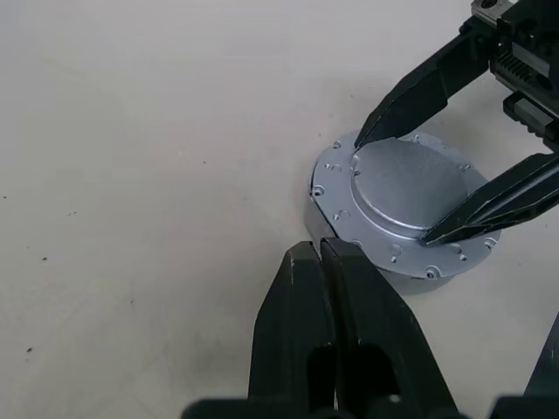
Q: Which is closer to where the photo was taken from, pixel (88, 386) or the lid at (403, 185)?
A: pixel (88, 386)
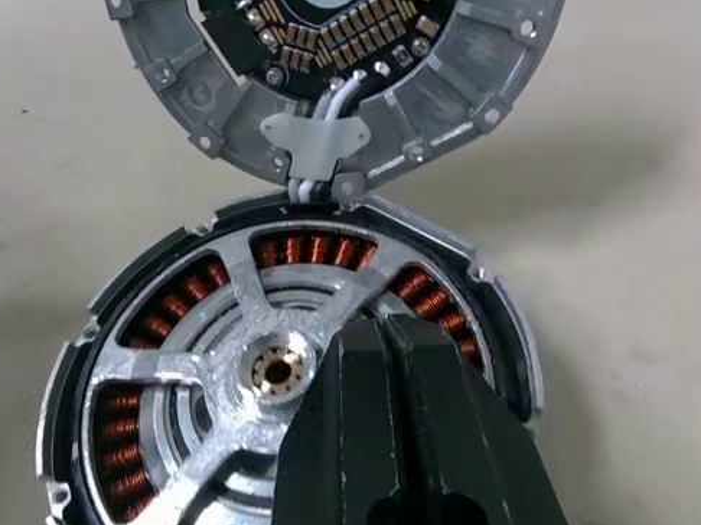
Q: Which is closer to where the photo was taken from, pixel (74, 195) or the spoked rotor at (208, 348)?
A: the spoked rotor at (208, 348)
